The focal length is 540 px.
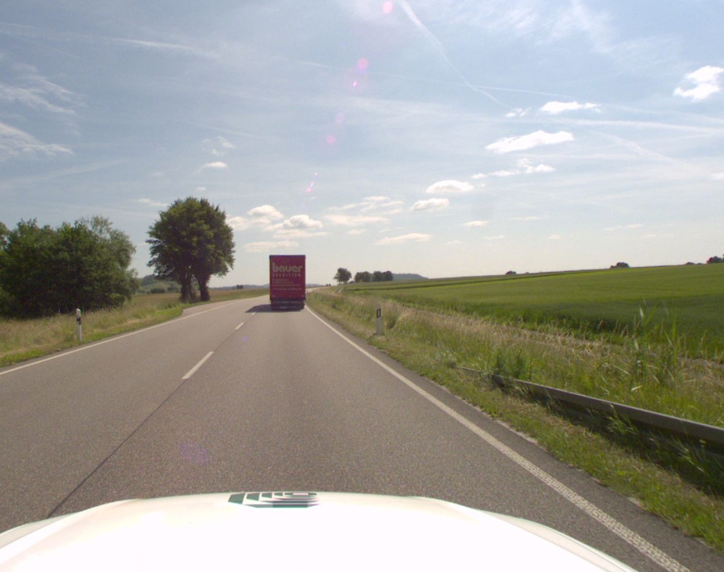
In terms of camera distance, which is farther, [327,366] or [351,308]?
[351,308]

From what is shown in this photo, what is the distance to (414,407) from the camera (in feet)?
23.7

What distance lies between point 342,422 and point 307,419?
455mm

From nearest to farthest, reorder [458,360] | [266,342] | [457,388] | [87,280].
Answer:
[457,388]
[458,360]
[266,342]
[87,280]

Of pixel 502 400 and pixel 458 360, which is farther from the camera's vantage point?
pixel 458 360

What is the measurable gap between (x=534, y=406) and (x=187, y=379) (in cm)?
539

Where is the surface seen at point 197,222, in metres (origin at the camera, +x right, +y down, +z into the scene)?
(-20.12, -7.57, 62.93)

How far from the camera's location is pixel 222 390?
320 inches

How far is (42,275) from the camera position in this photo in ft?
178

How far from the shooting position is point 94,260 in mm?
60020

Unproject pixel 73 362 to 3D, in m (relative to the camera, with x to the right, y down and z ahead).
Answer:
(-6.42, 1.69, 11.05)

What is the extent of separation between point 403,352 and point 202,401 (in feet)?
22.8

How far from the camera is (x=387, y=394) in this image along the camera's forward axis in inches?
316

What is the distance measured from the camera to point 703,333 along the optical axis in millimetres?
20535

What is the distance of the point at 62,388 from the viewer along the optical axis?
318 inches

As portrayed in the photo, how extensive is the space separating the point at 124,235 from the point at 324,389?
7224cm

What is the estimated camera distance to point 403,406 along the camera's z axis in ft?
23.4

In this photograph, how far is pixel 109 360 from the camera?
443 inches

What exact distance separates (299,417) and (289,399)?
0.96 metres

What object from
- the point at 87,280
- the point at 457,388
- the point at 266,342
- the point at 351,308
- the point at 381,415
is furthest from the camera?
the point at 87,280

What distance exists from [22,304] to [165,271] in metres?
16.4

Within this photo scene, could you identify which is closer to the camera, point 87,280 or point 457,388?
point 457,388

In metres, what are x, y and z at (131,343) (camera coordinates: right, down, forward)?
(-7.03, 1.72, 15.44)
